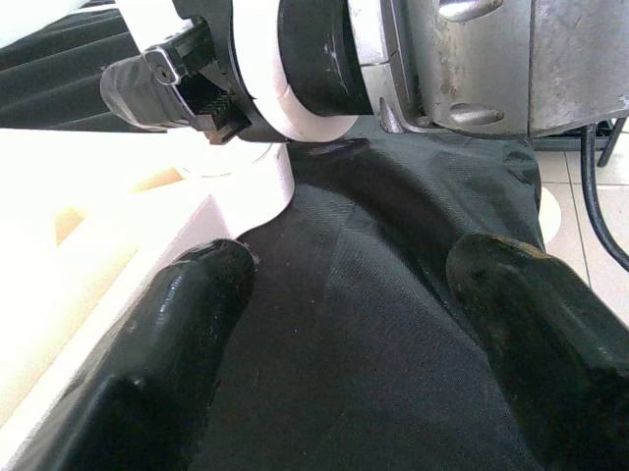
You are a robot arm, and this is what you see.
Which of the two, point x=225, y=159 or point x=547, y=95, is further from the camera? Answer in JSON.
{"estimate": "point x=225, y=159"}

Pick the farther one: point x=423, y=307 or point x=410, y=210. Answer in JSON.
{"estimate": "point x=410, y=210"}

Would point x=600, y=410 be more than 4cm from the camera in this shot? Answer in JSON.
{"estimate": true}

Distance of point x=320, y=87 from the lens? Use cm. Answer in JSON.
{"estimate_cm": 10.3}

